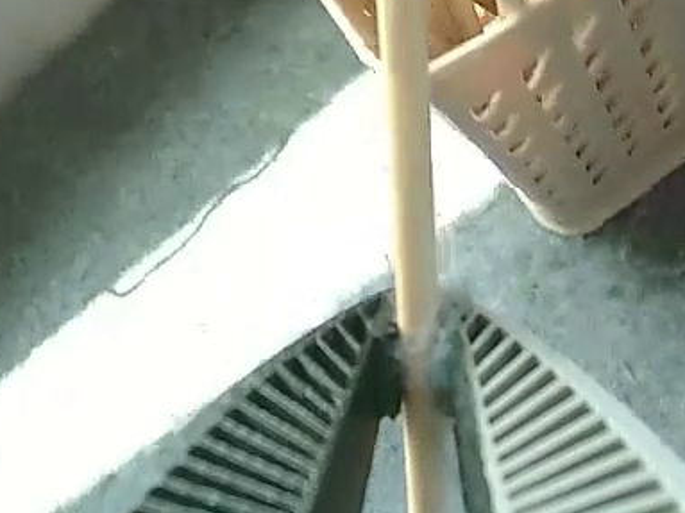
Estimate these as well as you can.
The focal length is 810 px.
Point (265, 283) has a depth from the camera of 38.1 cm.
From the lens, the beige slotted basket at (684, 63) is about 23.7 cm away.
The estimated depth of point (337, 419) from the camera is 10.5 cm.
